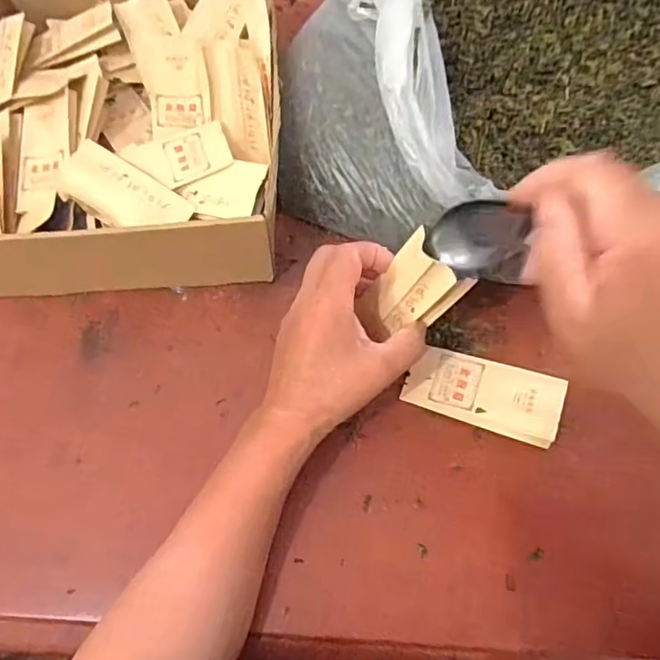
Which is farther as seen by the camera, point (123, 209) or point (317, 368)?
point (123, 209)

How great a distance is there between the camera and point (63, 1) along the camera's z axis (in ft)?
1.822

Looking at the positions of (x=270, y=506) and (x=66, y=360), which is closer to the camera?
(x=270, y=506)

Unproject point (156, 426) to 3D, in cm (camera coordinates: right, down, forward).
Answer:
(-13.5, 7.6, 41.4)

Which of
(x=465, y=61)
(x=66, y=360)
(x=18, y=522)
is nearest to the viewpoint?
(x=18, y=522)

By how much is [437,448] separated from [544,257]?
18.3 centimetres

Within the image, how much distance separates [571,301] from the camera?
0.262 m

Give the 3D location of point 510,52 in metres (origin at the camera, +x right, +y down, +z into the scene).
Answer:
(0.142, -0.221, 0.481)

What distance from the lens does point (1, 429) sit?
39.9 cm

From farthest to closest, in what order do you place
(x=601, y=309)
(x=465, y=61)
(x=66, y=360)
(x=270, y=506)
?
(x=465, y=61) → (x=66, y=360) → (x=270, y=506) → (x=601, y=309)

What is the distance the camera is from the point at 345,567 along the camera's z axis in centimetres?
38.0

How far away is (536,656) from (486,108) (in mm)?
390

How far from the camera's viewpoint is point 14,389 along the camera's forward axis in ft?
1.357

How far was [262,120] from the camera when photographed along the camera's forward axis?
1.629ft

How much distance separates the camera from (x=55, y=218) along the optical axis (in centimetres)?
42.3

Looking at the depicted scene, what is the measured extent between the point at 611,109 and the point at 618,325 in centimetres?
28.0

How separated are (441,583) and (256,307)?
25.0 centimetres

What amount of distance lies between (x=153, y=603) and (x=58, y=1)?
22.55 inches

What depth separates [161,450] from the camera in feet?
1.341

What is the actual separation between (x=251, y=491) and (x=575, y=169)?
0.240m

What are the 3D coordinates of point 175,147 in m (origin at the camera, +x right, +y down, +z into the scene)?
(-0.130, -0.151, 0.462)

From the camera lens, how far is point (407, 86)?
39.6cm
